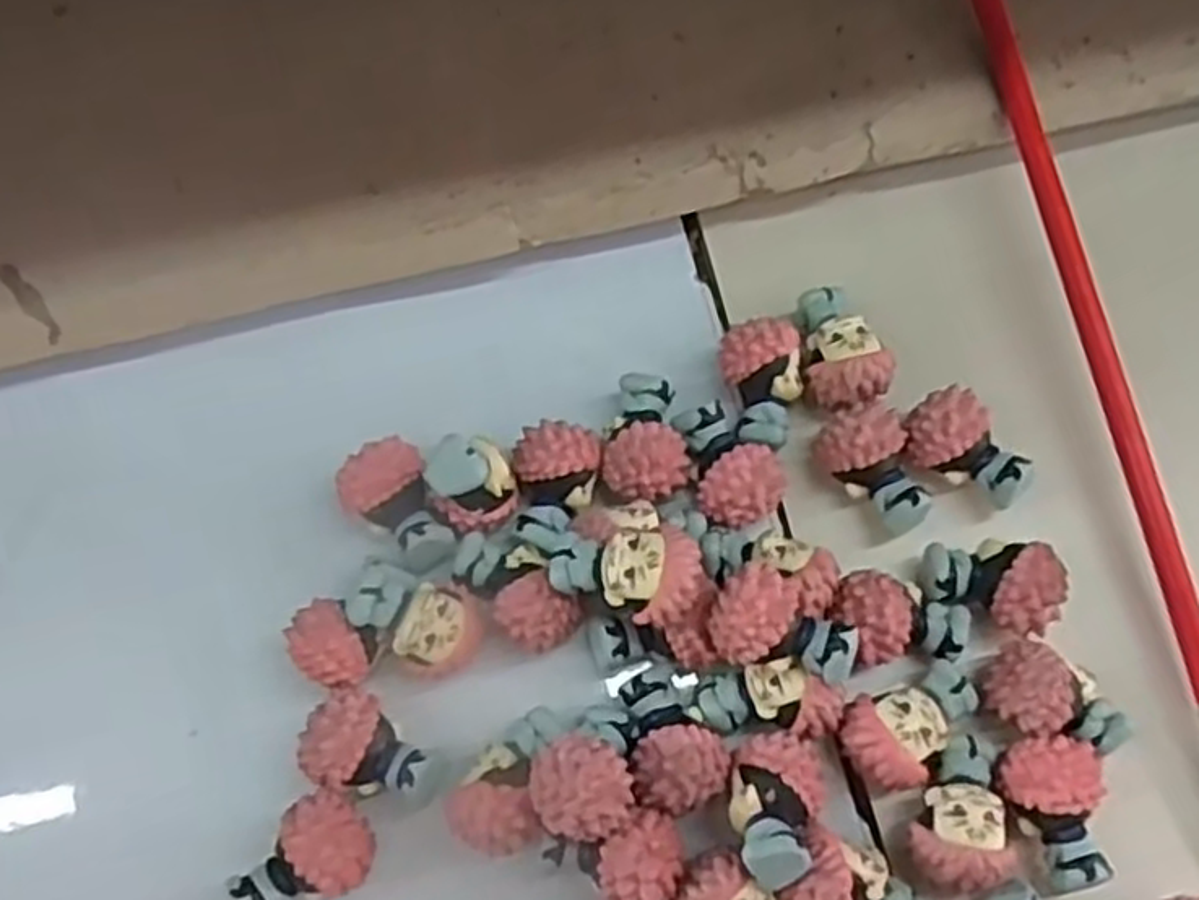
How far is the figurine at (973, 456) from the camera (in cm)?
24.1
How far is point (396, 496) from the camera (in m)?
0.23
